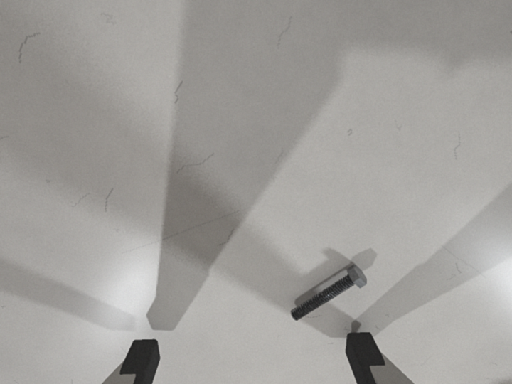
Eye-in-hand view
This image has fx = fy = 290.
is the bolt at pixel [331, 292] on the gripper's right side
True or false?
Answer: true
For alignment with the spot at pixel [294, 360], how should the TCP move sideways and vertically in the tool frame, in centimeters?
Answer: 1.6 to the right, 1.4 down
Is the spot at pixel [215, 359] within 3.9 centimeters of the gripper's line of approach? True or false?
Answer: true
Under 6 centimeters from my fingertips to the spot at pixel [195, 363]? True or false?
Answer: true
